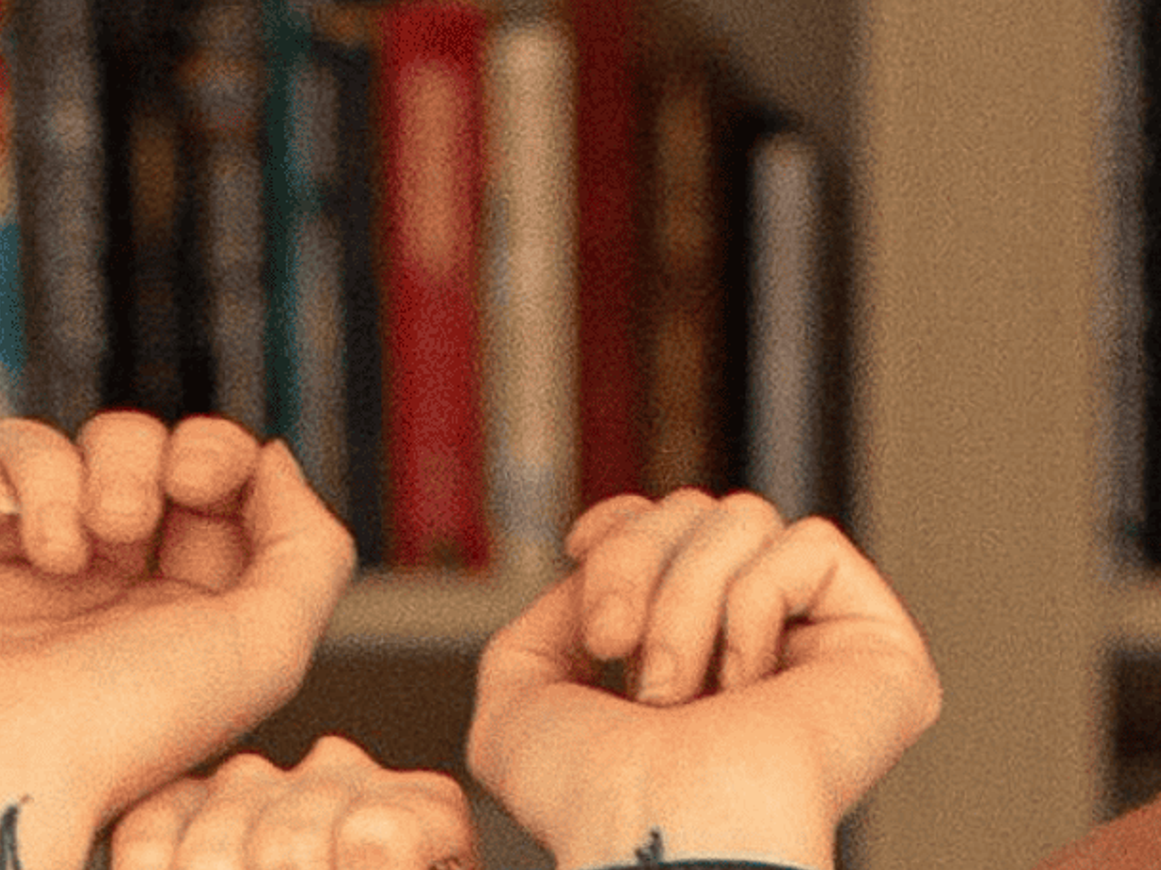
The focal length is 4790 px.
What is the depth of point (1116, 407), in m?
1.90
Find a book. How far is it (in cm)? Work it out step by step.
Pixel: (529, 296)
Opposite edges: (529, 18), (529, 579)
Span in the image = 579 - 18 = 561 px
Physical span ≈ 22.5 cm
Distance from the camera = focal length × physical span / span in the image = 4790 × 22.5 / 561 = 192.1 cm
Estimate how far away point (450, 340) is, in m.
1.93
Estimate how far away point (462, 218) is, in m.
1.93
